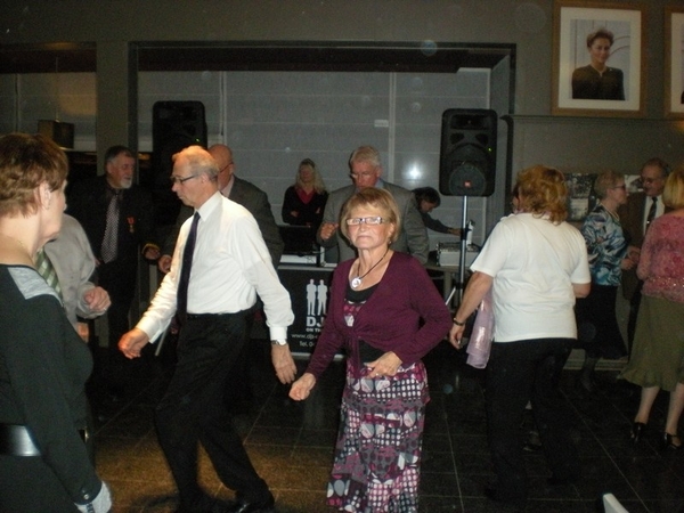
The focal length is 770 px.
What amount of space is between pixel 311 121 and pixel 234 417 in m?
6.20

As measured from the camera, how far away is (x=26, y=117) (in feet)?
36.3

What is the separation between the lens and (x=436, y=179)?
10.5 metres

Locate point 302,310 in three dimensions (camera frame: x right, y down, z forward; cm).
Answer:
(-35, 48, 677)

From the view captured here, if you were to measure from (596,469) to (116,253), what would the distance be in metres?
3.49

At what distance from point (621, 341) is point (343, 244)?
7.20 feet

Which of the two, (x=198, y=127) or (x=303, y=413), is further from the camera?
(x=198, y=127)

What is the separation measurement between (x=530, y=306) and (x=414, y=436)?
3.05ft

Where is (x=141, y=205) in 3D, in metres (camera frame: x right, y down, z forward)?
(-1.48, -0.37, 5.68)

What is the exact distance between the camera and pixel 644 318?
4500mm

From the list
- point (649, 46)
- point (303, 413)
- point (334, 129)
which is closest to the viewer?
point (303, 413)

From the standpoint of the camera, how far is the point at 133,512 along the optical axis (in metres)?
3.62

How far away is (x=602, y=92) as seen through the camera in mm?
6516

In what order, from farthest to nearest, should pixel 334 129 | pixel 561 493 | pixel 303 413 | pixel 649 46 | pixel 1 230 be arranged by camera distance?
1. pixel 334 129
2. pixel 649 46
3. pixel 303 413
4. pixel 561 493
5. pixel 1 230

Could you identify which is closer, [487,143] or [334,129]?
[487,143]

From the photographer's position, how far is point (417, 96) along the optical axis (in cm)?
1050

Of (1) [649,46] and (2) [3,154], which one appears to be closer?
(2) [3,154]

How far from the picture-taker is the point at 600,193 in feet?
16.7

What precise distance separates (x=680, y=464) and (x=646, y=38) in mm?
3781

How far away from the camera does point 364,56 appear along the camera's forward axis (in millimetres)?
8734

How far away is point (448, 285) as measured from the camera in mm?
8070

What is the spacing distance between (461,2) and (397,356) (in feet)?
14.8

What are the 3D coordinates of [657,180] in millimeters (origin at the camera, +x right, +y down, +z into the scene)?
(2257, -543, 5516)
